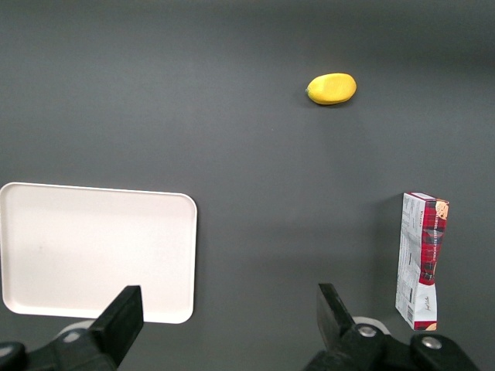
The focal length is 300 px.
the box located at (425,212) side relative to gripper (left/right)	right
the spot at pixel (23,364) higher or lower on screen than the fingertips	lower
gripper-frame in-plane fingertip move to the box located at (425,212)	30.2 cm right, 3.8 cm down
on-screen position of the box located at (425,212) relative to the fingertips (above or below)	above
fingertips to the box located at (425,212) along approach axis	32.0 cm
